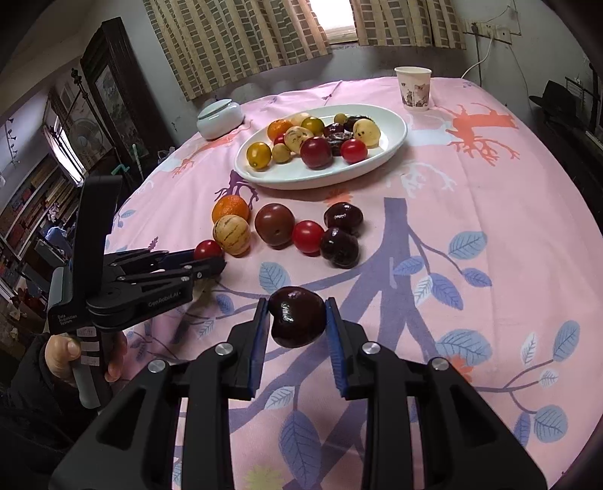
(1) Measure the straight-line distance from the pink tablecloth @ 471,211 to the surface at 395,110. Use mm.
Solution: They're about 297 millimeters apart.
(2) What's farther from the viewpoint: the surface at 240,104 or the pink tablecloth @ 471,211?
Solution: My answer is the surface at 240,104.
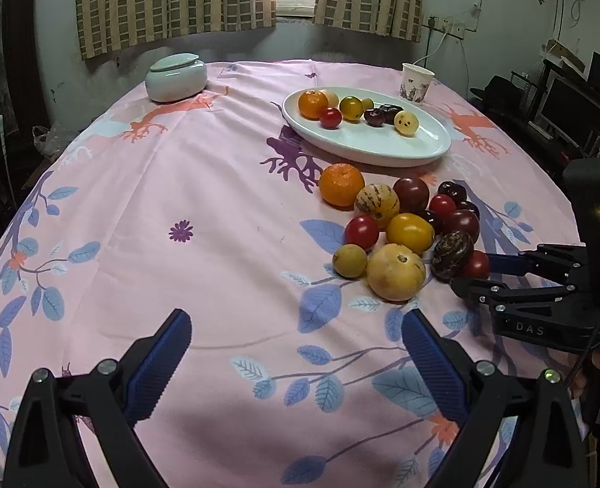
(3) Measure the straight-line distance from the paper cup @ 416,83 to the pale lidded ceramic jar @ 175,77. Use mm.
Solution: They're about 485 millimeters apart.
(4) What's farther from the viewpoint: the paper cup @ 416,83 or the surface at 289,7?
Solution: My answer is the surface at 289,7.
